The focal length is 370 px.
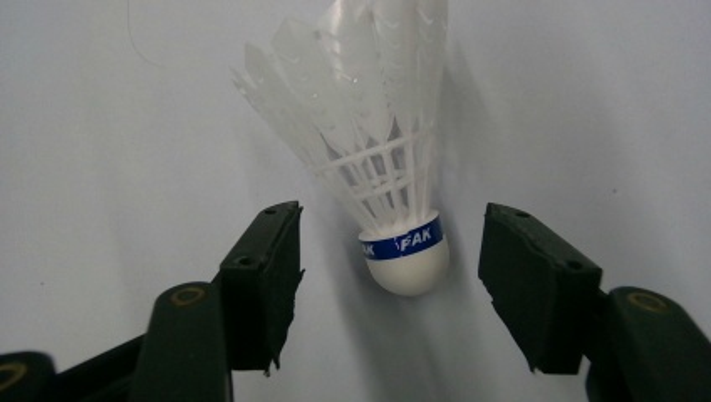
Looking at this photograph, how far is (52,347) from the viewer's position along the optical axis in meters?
0.129

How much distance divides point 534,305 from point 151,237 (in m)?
0.125

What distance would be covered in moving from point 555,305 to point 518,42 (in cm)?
10.3

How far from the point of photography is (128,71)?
0.142m

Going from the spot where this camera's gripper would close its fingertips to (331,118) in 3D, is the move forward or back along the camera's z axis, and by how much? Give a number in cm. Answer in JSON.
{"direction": "back", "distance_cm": 2.4}

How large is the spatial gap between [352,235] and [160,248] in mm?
70

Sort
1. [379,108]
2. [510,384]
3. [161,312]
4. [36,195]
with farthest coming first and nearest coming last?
[36,195] > [510,384] > [379,108] > [161,312]

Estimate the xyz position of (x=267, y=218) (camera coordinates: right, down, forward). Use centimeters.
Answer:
(-2.0, 0.4, 8.6)

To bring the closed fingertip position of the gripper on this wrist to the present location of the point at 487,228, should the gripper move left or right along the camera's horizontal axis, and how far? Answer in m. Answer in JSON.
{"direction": "right", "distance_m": 0.024}

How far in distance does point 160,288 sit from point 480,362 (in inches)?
4.43

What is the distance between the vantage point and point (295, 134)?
94 mm

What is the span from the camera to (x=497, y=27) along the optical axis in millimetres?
133

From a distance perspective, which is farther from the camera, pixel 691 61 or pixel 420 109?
pixel 691 61

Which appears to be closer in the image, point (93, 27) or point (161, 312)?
point (161, 312)

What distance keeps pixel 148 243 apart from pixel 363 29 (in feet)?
0.350

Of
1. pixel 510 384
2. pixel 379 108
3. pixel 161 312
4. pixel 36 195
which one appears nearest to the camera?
pixel 161 312

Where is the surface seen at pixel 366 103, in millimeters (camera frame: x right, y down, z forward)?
(3, -23, 87)

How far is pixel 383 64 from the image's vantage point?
83 millimetres

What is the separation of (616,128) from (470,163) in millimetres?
51

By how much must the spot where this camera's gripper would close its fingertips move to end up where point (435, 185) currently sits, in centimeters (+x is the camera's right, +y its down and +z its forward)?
(1.9, -1.2, 1.5)

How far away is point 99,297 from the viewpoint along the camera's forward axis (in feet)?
0.426

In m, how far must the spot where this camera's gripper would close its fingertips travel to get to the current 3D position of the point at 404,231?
0.012

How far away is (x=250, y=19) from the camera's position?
141 millimetres

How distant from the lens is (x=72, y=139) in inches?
5.51

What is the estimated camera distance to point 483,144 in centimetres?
12.8

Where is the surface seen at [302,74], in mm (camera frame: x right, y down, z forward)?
(-12, -29, 83)
